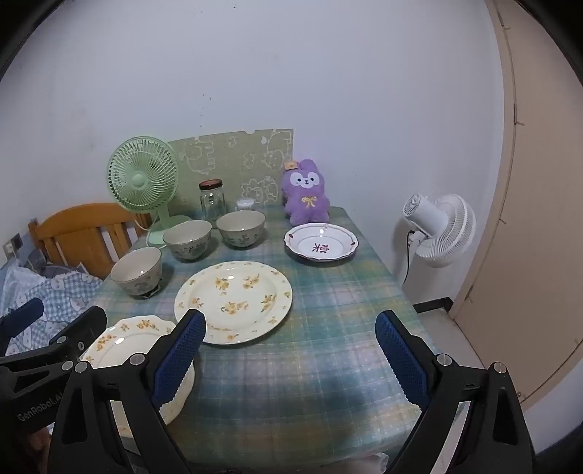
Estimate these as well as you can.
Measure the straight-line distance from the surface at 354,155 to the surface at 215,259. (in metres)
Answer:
0.568 metres
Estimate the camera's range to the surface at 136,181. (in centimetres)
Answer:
44.3 centimetres
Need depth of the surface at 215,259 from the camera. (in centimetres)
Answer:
52.2 centimetres
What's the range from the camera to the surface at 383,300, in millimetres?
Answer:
390 millimetres
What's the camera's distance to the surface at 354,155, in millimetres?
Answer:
712 millimetres
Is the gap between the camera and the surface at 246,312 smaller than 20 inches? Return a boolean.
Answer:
True
